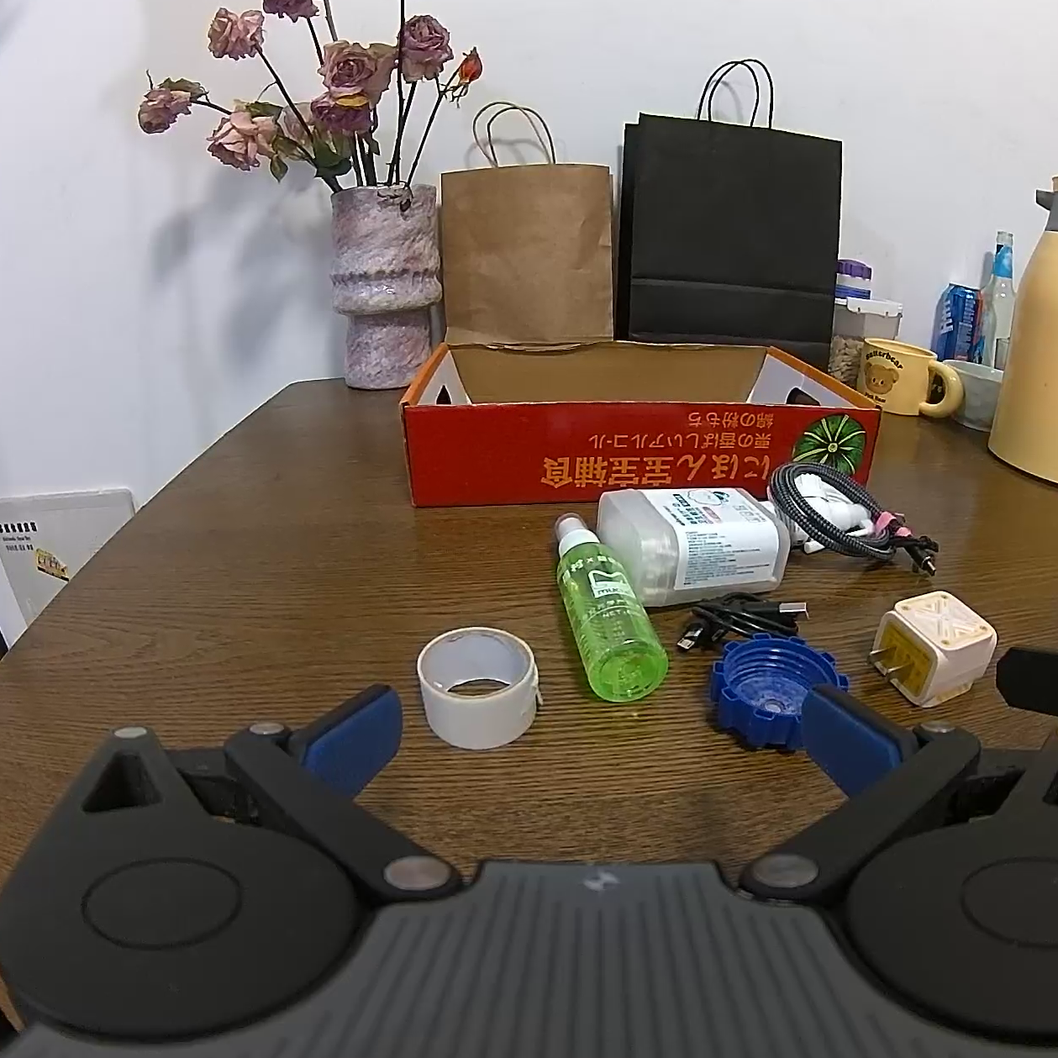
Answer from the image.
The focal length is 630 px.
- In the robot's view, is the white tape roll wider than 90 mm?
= No.
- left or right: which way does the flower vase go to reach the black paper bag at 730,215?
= right
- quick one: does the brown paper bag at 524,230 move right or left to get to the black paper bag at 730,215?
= right
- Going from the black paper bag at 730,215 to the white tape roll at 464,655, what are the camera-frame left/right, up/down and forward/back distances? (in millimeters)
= left: 200, then down: 412, then back: 396
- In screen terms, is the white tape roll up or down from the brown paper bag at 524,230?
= down
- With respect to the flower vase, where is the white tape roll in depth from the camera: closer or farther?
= closer
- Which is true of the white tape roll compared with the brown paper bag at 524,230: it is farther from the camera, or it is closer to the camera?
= closer
